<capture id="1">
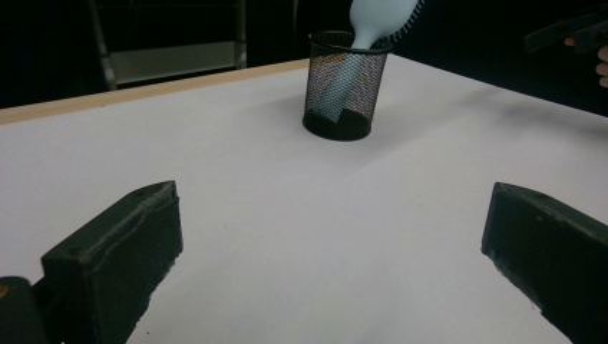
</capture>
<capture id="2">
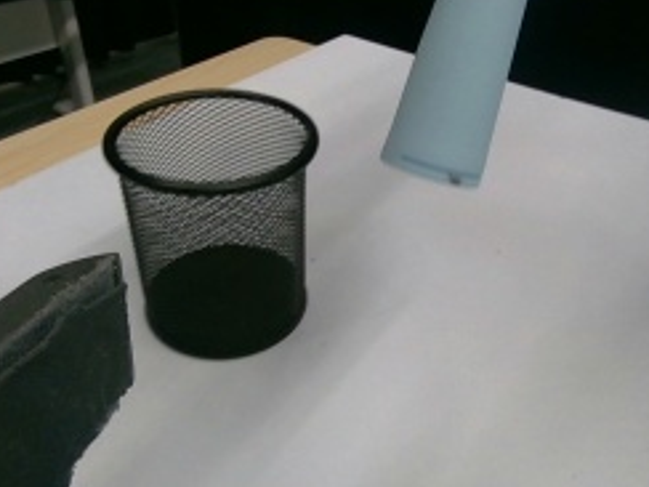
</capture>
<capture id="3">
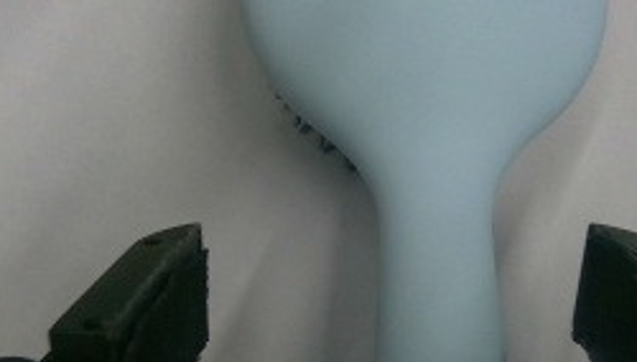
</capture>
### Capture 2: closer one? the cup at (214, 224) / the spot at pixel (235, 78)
cup at (214, 224)

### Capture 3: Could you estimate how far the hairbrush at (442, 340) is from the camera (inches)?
3.5

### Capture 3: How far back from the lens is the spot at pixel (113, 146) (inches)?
5.2

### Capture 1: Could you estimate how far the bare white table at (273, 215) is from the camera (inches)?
9.5

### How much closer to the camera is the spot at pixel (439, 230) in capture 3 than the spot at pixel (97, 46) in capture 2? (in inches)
85.7

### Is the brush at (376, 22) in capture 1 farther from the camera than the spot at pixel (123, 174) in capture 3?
yep

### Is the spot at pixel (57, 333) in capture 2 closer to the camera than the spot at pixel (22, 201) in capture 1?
yep

